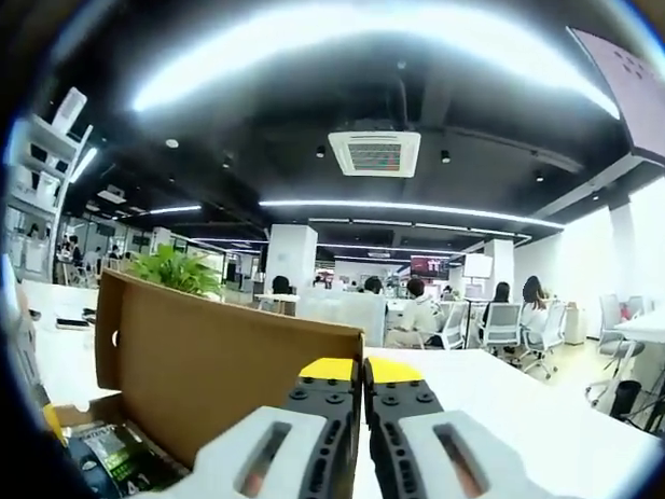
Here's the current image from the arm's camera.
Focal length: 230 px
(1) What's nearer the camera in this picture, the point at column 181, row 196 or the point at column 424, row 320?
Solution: point at column 424, row 320
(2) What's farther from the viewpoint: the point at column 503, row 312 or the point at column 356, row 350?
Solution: point at column 503, row 312
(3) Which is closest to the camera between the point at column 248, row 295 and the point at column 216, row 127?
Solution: point at column 216, row 127
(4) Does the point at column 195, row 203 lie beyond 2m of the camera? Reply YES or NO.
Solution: YES.
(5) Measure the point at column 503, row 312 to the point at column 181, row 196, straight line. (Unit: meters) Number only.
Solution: 5.82
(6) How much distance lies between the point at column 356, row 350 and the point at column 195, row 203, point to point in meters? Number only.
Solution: 5.16
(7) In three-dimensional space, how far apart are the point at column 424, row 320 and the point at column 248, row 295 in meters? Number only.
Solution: 3.87
